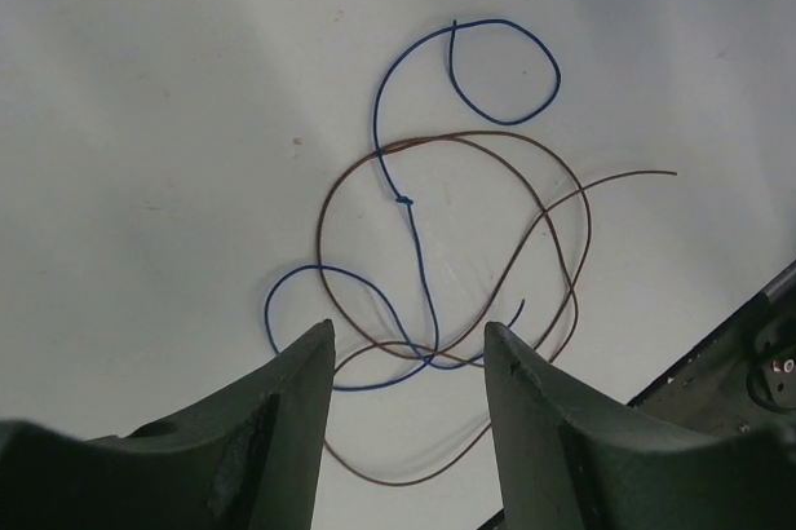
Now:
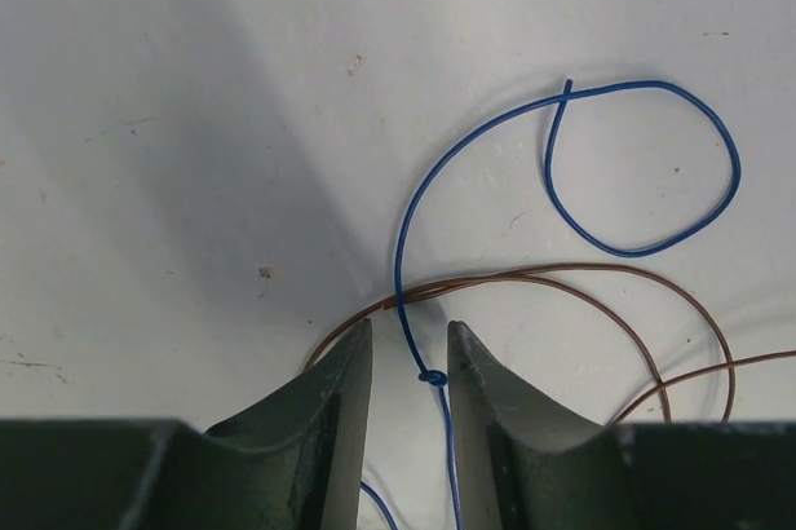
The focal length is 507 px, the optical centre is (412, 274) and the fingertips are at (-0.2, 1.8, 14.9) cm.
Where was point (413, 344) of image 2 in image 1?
[389, 178]
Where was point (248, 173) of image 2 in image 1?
[284, 79]
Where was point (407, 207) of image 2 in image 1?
[376, 96]
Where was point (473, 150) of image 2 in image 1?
[409, 61]
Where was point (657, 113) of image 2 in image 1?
[506, 39]
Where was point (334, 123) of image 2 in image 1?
[330, 48]
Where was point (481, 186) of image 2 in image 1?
[415, 84]
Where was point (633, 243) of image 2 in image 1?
[509, 117]
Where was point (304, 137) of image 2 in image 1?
[314, 56]
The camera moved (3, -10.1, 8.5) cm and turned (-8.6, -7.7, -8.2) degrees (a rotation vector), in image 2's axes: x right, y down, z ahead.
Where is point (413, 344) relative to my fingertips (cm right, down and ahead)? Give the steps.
Match in image 1: (389, 178)
Lens distortion: small
Corrected for the turn = (389, 178) rotated by (8.6, 7.7, 8.2) degrees = (478, 98)
Parallax in y = 98 - 344 = -246 px
Pixels from centre = 98 - 274 = -176 px
Depth = (focal length × move down - pixels from centre × move ahead) / parallax = (507 × (-10.1) - (-176) × 8.5) / (-246) = (-5120.7 - (-1496)) / (-246) = -3624.7 / (-246) = 14.7 cm
Right of the camera = (x - centre x) × depth / focal length = (413 - 412) × 14.7 / 507 = 0.0 cm
Down from the camera = (y - centre y) × depth / focal length = (344 - 274) × 14.7 / 507 = 2.0 cm
From the fingertips = (right, down, depth) - fingertips = (0.0, 2.0, 14.7) - (-0.2, 1.8, 14.9) = (0.2, 0.2, -0.2) cm
Between the fingers? yes
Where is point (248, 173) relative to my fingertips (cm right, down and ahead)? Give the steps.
Match in image 1: (284, 79)
Lens distortion: small
Corrected for the turn = (284, 79) rotated by (8.6, 7.7, 8.2) degrees = (384, -22)
Parallax in y = -22 - 173 = -195 px
Pixels from centre = -22 - 274 = -296 px
Depth = (focal length × move down - pixels from centre × move ahead) / parallax = (507 × (-10.1) - (-296) × 8.5) / (-195) = (-5120.7 - (-2516)) / (-195) = -2604.7 / (-195) = 13.4 cm
Right of the camera = (x - centre x) × depth / focal length = (248 - 412) × 13.4 / 507 = -4.3 cm
Down from the camera = (y - centre y) × depth / focal length = (173 - 274) × 13.4 / 507 = -2.7 cm
From the fingertips = (right, down, depth) - fingertips = (-4.3, -2.7, 13.4) - (-0.2, 1.8, 14.9) = (-4.1, -4.5, -1.5) cm
Between the fingers? no
